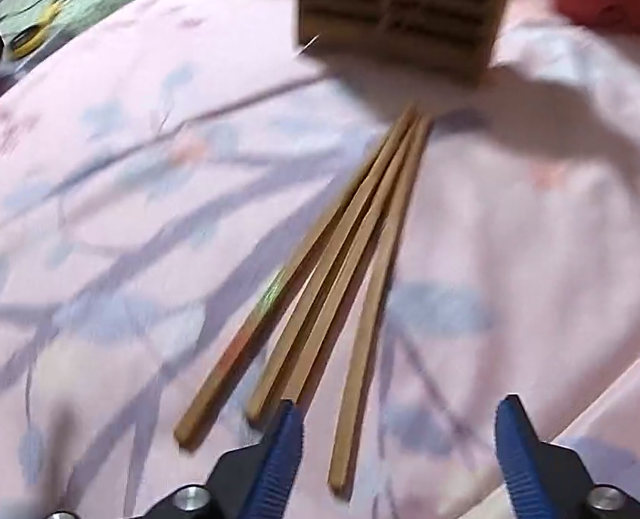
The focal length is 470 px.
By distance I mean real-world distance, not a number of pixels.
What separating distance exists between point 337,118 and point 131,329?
0.166 m

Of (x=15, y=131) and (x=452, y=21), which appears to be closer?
(x=452, y=21)

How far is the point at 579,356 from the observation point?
16.1 cm

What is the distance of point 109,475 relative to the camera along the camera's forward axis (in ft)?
0.479

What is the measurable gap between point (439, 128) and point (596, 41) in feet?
0.784

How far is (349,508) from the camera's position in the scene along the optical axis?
135mm

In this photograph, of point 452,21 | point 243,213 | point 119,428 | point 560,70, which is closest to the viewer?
point 119,428

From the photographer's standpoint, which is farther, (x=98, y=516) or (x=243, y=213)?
(x=243, y=213)

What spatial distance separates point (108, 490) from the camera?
142 mm

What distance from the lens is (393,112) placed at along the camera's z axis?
27.0cm

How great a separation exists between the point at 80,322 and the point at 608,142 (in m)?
0.312

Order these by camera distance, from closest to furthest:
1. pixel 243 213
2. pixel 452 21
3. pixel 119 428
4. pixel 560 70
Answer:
pixel 119 428
pixel 243 213
pixel 452 21
pixel 560 70

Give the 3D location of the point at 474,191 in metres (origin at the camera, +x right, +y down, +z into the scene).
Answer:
(0.077, -0.035, 0.223)

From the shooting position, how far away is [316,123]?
10.51 inches

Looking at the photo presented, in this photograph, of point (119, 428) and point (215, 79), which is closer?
point (119, 428)

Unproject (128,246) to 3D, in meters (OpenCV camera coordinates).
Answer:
(-0.095, -0.007, 0.216)

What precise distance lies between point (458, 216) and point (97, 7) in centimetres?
166.8

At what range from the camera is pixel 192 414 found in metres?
0.158

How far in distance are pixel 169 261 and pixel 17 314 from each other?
0.287 feet

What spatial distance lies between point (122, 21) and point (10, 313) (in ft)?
1.152

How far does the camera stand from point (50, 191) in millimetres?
251

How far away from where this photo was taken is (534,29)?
347 millimetres

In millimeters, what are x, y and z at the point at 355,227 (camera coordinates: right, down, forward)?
(16, -15, 213)
